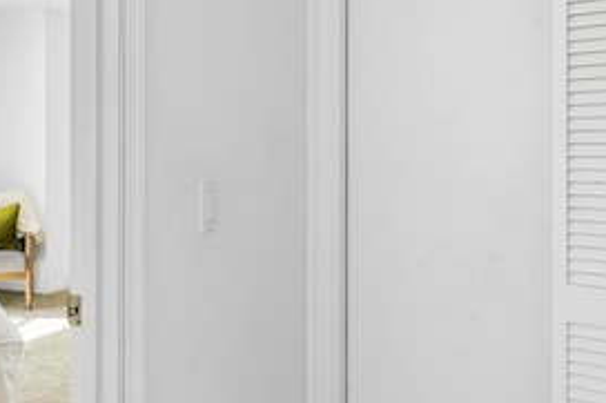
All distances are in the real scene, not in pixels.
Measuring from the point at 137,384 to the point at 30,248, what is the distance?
4.57m

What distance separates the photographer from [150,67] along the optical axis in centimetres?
135

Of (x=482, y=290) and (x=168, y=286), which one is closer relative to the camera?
(x=168, y=286)

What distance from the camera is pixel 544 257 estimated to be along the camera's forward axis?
1.91 m

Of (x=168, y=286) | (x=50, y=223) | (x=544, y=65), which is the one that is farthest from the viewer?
(x=50, y=223)

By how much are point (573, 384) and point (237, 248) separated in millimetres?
840

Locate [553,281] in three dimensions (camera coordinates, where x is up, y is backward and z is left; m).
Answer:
(-0.19, -1.73, -0.59)

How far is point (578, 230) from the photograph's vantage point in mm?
1654

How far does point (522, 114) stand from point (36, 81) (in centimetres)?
490

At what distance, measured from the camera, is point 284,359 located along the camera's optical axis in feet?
6.45

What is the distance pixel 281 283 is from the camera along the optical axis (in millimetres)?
1941

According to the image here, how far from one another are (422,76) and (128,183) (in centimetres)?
102

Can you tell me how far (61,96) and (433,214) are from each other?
4.57m

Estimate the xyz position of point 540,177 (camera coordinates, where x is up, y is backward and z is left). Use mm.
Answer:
(69, -1903, -625)

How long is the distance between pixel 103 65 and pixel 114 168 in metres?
0.19

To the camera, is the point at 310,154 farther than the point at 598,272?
Yes

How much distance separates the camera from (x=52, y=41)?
227 inches

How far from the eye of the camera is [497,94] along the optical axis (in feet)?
6.34

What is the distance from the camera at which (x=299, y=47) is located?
6.59ft

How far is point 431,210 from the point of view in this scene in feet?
6.63

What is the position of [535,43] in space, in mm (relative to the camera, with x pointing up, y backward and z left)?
(424, -1885, -613)

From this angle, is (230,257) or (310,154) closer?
(230,257)

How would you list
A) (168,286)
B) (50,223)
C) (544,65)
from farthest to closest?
(50,223) → (544,65) → (168,286)
